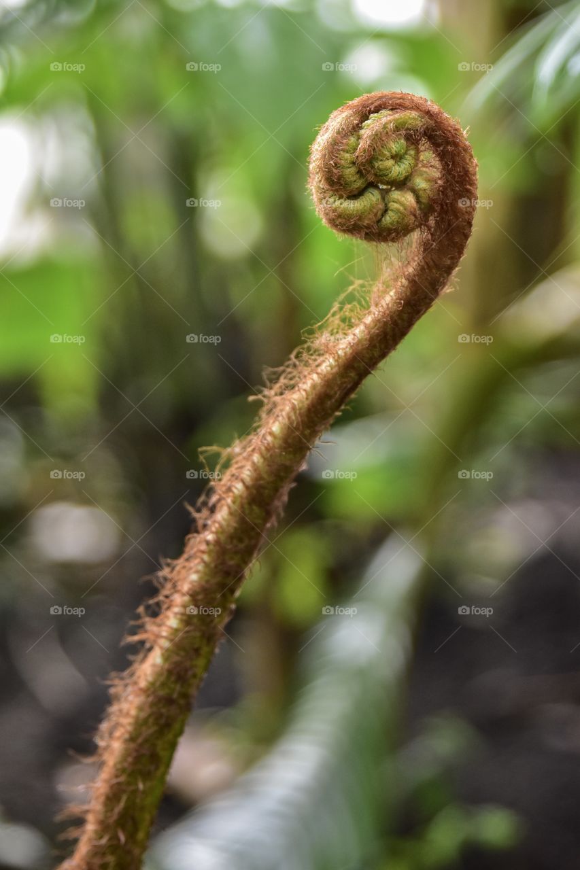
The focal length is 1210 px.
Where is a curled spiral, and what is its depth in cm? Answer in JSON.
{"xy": [381, 166], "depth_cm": 28.6}
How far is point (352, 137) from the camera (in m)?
0.287
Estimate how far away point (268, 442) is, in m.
0.280
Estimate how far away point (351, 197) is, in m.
0.293
